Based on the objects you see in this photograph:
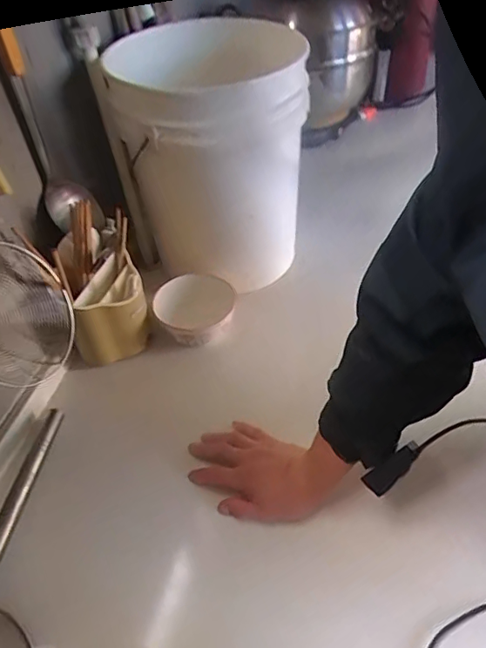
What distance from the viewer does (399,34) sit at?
1.278 m

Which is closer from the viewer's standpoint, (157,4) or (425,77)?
(157,4)

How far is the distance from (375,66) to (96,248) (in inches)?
38.17

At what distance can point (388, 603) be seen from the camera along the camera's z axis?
565 millimetres

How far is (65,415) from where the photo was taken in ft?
2.275

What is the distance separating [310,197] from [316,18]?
15.48 inches

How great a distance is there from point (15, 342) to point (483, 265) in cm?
51.5

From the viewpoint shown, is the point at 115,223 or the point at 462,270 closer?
the point at 462,270

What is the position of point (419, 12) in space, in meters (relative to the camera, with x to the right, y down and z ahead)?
(0.469, -0.829, 1.328)

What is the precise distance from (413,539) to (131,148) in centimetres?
62.4

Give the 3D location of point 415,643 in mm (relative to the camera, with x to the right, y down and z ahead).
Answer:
(183, 340, 531)

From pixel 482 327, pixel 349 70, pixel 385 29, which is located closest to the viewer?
pixel 482 327

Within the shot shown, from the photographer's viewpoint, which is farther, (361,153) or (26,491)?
(361,153)

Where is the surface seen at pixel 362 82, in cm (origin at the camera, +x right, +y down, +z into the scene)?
(26.8, -54.1, 111.6)

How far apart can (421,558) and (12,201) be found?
645 millimetres

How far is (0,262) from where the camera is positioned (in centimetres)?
56.3

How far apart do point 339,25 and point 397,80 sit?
0.337 meters

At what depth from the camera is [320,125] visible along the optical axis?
1.069 metres

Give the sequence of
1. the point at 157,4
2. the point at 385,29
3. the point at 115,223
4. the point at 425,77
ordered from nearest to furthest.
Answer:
the point at 115,223 < the point at 157,4 < the point at 385,29 < the point at 425,77

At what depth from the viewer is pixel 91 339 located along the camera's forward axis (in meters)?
0.684

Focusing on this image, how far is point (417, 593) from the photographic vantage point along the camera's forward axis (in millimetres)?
556

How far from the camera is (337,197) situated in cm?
133.9

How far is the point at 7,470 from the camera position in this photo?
638mm
